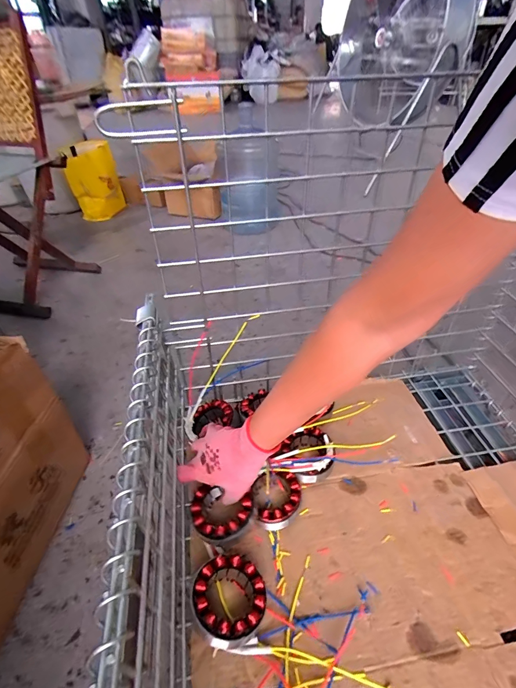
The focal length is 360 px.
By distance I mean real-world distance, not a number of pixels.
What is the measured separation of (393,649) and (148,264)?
4.325ft

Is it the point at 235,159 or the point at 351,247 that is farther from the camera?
the point at 351,247

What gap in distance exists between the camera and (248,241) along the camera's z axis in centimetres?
49.7

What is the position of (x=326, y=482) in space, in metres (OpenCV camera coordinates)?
(0.107, 0.217, 0.565)

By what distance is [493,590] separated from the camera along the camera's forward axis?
450mm

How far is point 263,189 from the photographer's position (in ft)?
1.500

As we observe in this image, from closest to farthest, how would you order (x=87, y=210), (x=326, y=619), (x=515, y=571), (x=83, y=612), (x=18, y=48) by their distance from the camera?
1. (x=326, y=619)
2. (x=515, y=571)
3. (x=83, y=612)
4. (x=18, y=48)
5. (x=87, y=210)

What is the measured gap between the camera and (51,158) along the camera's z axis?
112.0 centimetres

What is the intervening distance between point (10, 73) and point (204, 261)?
1044 mm

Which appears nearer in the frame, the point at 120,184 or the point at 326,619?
the point at 326,619

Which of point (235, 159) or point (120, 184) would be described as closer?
point (235, 159)

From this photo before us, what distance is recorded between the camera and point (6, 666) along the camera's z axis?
1.666ft

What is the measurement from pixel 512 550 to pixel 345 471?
9.26 inches

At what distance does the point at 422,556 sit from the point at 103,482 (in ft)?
1.908

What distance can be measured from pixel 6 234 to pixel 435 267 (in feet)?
4.633

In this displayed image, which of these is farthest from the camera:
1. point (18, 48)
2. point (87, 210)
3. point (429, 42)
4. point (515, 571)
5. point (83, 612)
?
point (429, 42)

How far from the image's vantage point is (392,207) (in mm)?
502

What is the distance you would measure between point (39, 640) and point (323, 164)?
781 millimetres

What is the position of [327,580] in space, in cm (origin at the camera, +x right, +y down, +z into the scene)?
(9.0, 30.3, 46.1)

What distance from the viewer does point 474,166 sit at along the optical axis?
0.204m

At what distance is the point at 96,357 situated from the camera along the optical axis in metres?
1.012

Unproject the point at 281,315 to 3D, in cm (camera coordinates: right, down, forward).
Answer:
(3.8, -4.6, 58.4)

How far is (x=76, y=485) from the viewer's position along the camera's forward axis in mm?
704
